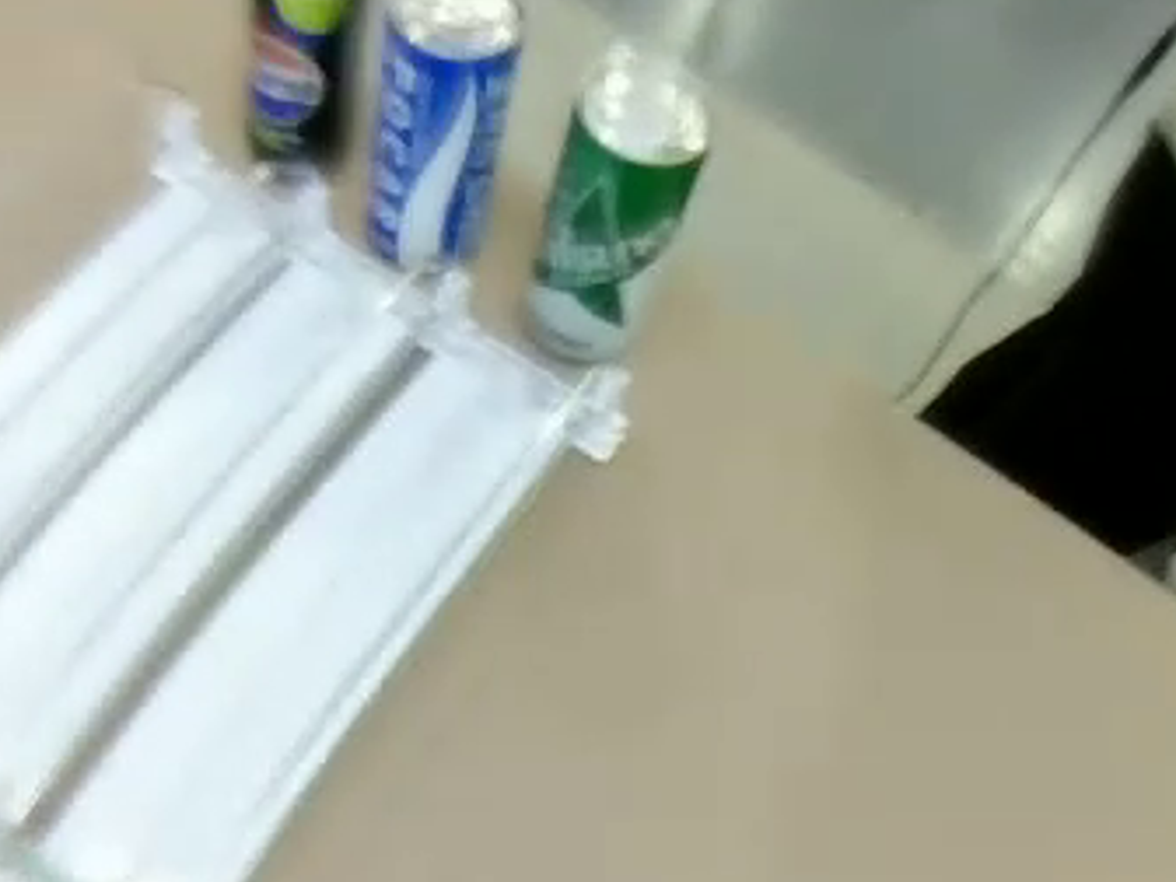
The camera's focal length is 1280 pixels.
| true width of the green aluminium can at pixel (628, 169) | 48 millimetres. |
